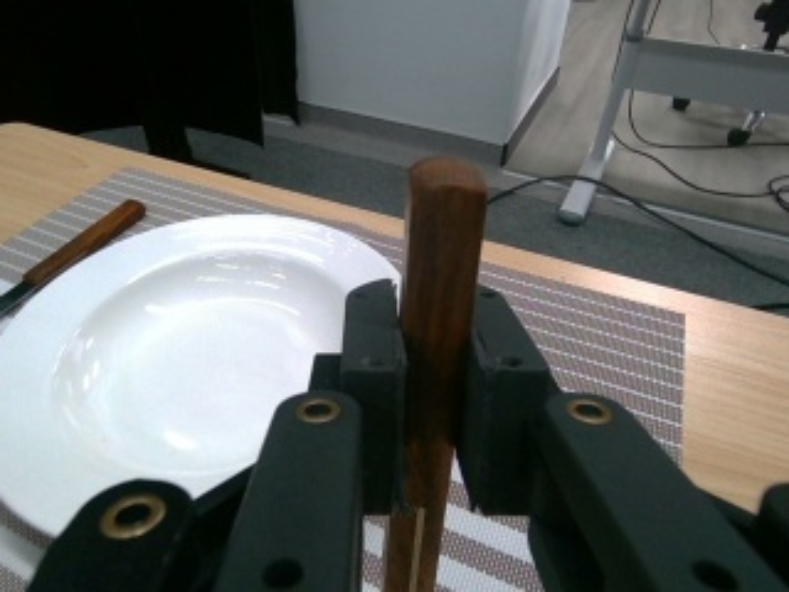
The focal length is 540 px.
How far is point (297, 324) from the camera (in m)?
0.309
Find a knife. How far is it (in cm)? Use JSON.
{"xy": [114, 223], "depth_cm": 38.4}
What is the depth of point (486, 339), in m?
0.082
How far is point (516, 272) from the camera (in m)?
0.357
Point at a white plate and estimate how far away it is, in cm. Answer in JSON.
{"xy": [151, 356], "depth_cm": 29.3}
